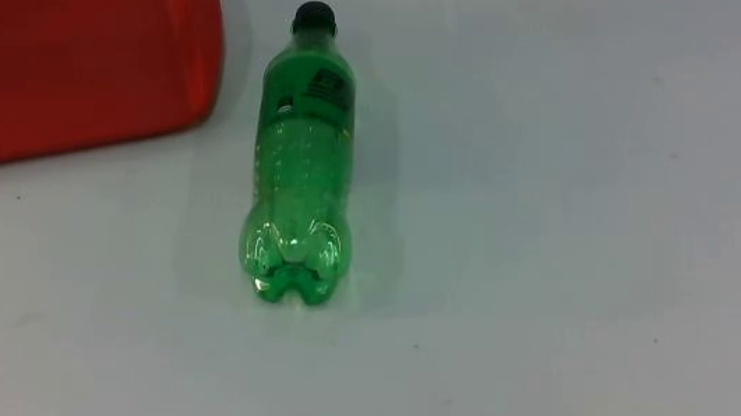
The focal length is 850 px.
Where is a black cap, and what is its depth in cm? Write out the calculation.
Position in the image: (314, 16)
Edges: (297, 16), (334, 19)
Size in pixels = √((334 − 297)² + (19 − 16)²) = 37 px
Real size ≈ 2.6 cm
Depth = focal length × real size / size in pixels = 850 × 2.6 / 37 = 59.7 cm
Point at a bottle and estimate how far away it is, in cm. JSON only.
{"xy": [296, 235], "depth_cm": 45.4}
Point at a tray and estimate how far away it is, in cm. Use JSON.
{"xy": [73, 43], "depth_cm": 65.4}
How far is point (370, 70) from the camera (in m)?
0.620
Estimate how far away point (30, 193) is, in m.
0.556
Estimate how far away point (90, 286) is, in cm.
50.3
